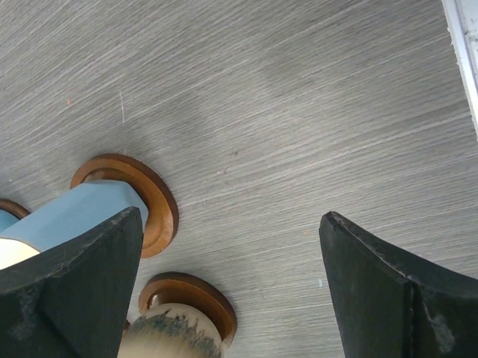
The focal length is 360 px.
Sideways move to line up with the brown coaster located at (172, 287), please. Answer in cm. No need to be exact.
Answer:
left 6 cm
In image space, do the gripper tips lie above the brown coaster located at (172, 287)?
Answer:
yes
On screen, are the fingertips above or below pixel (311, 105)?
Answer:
below
